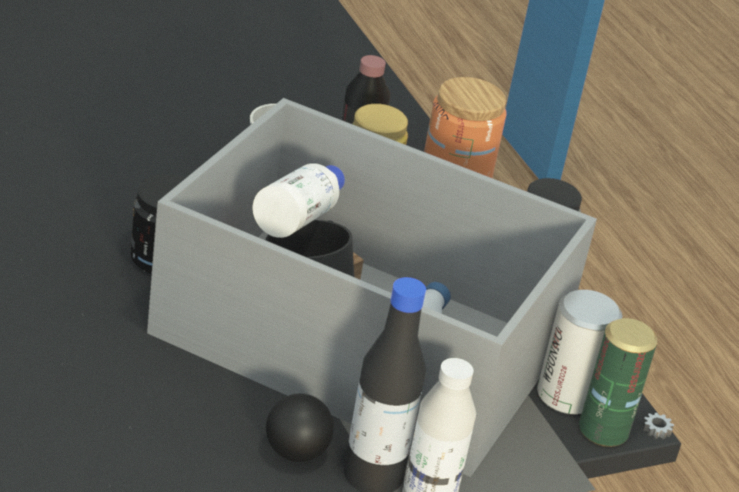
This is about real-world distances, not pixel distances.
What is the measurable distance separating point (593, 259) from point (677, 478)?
60.0 cm

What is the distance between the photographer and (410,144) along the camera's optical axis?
85.14 inches

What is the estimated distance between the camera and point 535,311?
1.654m

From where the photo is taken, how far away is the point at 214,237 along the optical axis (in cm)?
166.9

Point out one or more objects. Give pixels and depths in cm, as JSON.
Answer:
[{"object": "can", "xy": [617, 381], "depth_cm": 167.9}, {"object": "jar", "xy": [467, 124], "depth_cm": 197.7}]

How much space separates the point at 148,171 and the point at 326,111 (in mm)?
286

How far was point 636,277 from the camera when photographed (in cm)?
318.6

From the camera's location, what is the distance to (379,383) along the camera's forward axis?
5.089 feet

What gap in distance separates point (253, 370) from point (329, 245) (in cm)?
16.6

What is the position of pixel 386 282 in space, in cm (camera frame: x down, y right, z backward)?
(4.2, 1.9, -190.7)

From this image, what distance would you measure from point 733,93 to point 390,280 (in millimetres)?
2128

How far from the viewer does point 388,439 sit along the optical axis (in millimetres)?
1586

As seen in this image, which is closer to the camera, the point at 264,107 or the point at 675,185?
the point at 264,107

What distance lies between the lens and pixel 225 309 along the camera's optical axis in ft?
5.609

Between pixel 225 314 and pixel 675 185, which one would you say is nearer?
pixel 225 314

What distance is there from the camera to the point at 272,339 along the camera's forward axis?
5.577 ft

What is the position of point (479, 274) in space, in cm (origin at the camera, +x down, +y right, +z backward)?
(3.2, 12.2, -186.3)

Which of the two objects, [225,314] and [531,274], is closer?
[225,314]
